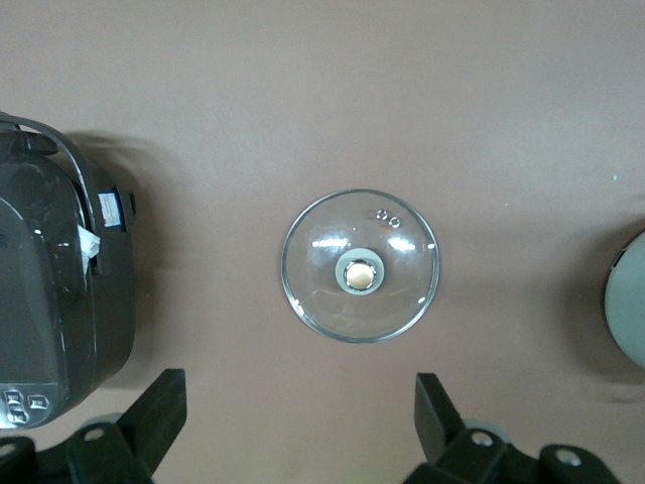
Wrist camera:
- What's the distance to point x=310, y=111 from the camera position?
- Point x=310, y=111 is at a depth of 22.5 in.
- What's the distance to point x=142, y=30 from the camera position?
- Point x=142, y=30 is at a depth of 22.4 in.
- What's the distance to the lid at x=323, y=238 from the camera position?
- The lid at x=323, y=238 is at a depth of 23.7 in.
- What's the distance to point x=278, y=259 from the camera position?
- Point x=278, y=259 is at a depth of 24.1 in.
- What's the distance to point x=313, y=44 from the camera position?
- Point x=313, y=44 is at a depth of 21.9 in.
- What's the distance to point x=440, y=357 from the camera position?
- Point x=440, y=357 is at a depth of 24.4 in.
